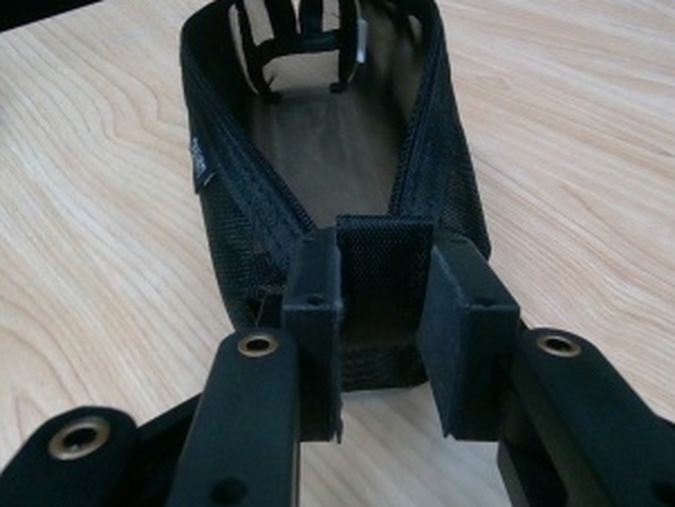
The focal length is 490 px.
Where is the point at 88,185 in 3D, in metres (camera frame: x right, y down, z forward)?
(-0.123, -0.034, 0.238)

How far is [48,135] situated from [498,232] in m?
0.24

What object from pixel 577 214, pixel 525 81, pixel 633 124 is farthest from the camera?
pixel 525 81

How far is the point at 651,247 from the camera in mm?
199

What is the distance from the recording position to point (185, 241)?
21.0 centimetres

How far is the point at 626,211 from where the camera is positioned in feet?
0.70

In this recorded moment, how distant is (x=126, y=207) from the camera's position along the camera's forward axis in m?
0.23

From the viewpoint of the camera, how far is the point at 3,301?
191 mm

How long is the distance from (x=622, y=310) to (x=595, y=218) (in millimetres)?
49

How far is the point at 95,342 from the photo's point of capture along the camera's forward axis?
17.7 cm

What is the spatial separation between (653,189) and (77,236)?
0.26m

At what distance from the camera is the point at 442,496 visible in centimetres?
13.9

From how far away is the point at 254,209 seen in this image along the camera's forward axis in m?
0.12

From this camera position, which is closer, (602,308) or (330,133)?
(602,308)

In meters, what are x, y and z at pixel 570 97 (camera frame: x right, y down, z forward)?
(0.132, -0.089, 0.276)

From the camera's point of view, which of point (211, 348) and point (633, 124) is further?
point (633, 124)

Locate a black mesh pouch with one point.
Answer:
(339, 171)

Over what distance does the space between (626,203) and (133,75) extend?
292 mm
